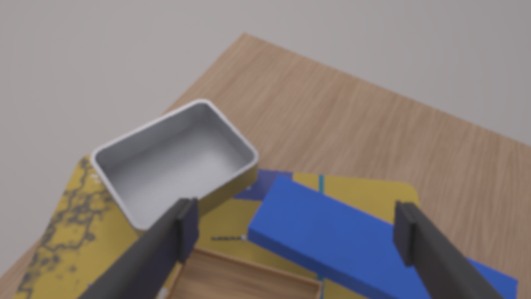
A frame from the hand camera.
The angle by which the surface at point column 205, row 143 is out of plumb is 90°.
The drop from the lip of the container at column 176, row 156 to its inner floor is 2.7 cm.
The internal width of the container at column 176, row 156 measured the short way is 8.6 cm.
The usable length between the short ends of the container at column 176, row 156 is 10.8 cm.
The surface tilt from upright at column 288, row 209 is 90°.
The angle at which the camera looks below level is 53°.
